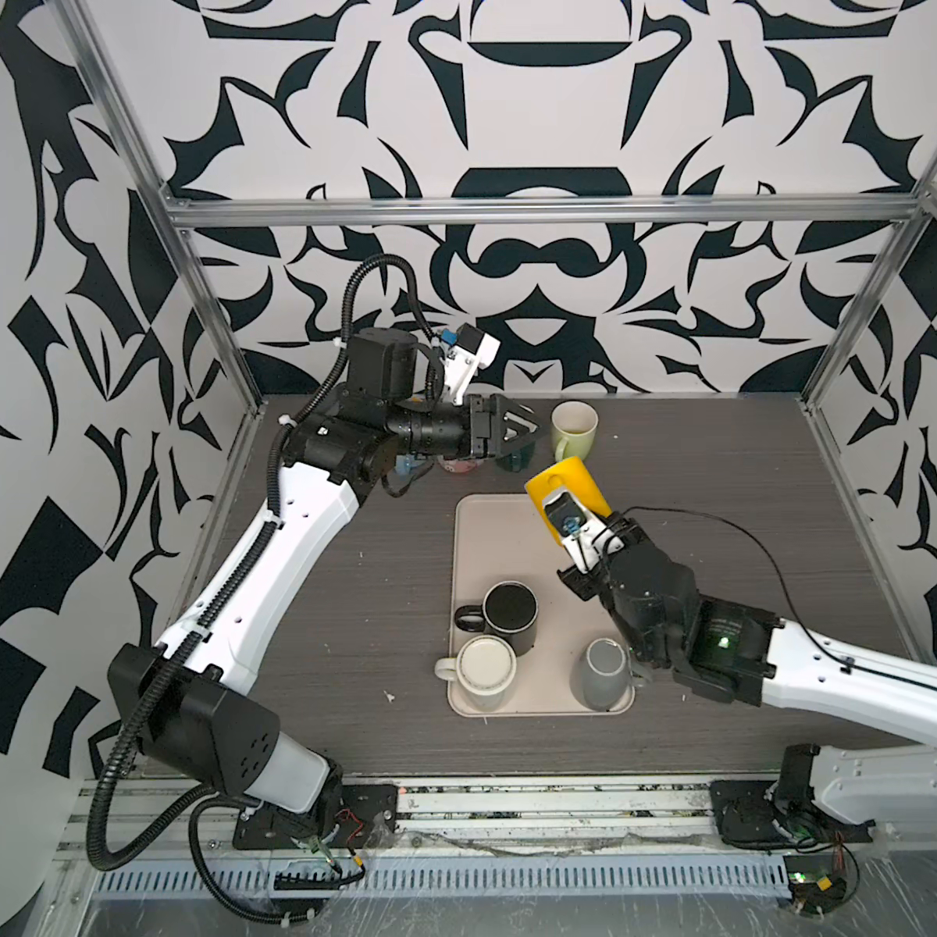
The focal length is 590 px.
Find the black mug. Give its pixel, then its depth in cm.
(505, 610), 84.2 cm
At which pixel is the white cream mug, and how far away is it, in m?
(485, 667), 0.803 m
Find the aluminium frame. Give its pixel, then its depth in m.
(176, 213), 0.949 m
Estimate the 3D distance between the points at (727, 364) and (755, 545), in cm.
72.8
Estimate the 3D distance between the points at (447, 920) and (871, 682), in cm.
55.1
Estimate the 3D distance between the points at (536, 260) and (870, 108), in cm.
53.2
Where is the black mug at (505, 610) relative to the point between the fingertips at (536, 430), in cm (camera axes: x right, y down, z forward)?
-3.7, 24.8, 15.9
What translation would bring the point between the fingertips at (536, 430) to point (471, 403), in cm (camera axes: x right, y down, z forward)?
-7.1, -2.4, -8.2
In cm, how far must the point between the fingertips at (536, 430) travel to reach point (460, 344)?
13.2
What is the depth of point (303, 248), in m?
1.03
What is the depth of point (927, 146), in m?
0.89
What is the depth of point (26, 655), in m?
0.69
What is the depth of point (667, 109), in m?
0.85
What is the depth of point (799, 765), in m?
0.67
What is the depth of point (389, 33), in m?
0.78
